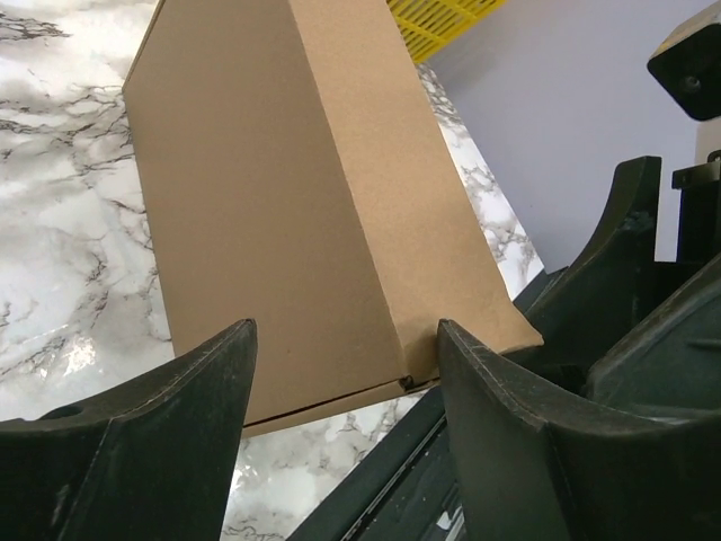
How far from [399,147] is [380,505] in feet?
0.92

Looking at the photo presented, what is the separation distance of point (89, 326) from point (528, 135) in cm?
68.0

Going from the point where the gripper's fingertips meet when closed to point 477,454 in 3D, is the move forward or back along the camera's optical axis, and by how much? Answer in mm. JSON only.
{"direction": "back", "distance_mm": 51}

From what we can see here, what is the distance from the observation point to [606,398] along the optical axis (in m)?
0.13

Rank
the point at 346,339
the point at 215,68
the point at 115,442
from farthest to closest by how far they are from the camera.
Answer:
the point at 215,68 > the point at 346,339 > the point at 115,442

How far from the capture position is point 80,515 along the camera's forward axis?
0.06 metres

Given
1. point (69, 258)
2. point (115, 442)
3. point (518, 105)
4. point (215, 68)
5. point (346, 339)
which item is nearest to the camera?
point (115, 442)

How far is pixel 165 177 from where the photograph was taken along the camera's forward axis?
0.27m

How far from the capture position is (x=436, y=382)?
5.74 inches

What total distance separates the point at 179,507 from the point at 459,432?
0.07 metres

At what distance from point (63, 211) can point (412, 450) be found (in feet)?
1.05

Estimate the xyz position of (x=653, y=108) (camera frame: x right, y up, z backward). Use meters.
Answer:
(0.406, 0.233, -0.609)

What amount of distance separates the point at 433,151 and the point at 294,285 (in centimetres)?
8.3

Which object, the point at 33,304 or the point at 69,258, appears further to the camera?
the point at 69,258

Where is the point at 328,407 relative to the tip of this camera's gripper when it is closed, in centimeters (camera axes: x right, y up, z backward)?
(-0.7, -3.1, -1.9)

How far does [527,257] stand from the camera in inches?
27.21

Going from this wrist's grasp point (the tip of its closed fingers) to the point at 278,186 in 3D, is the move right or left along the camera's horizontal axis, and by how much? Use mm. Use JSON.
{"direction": "left", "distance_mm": 29}

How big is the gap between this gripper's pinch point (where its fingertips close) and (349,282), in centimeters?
1.9

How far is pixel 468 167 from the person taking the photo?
2.194ft

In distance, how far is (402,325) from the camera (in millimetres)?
146

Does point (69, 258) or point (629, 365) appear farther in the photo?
point (69, 258)

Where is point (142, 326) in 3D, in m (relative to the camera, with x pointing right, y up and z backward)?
(-0.136, -0.031, -0.271)

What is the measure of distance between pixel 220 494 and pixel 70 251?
0.697 ft

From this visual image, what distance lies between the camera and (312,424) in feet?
1.06

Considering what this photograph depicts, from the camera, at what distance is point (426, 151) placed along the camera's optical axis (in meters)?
0.19

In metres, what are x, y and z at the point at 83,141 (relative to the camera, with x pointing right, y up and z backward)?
(-0.186, 0.089, -0.290)

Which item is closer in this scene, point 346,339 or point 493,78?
point 346,339
